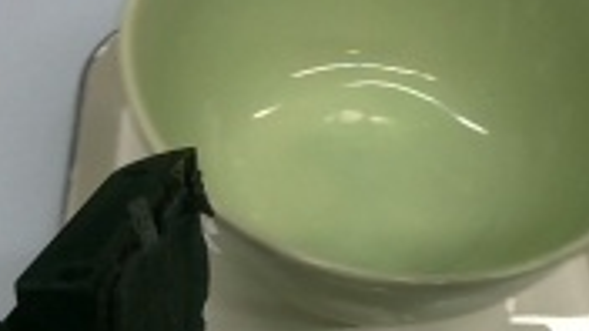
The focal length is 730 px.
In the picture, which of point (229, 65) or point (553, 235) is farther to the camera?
point (229, 65)

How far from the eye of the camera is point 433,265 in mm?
191

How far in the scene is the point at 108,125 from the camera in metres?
0.214

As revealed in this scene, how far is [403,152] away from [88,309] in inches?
5.88

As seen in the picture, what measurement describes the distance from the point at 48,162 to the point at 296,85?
0.075 metres

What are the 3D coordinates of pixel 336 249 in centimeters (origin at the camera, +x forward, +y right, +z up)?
(19.5, 1.2, -2.3)

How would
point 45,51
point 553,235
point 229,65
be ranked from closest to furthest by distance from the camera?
point 553,235 < point 229,65 < point 45,51

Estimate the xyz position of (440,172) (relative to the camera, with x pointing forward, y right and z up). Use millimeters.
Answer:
(206, 42, -2)

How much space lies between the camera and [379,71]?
0.719 feet

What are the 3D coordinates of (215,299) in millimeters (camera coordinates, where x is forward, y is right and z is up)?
(192, -20, -35)

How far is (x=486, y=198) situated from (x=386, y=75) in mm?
49

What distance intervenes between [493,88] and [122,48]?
11.1 centimetres

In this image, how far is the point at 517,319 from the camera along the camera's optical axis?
0.190m

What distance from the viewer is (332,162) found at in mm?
208

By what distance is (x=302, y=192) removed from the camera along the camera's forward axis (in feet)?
0.662

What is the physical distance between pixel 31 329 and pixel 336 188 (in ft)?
0.448

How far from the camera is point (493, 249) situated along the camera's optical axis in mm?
189

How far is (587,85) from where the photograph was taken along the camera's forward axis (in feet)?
0.590

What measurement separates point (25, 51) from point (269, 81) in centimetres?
8.6

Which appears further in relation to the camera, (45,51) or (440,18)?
(45,51)

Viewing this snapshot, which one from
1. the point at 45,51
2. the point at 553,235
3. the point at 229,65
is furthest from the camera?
the point at 45,51

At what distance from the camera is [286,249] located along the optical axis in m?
0.127
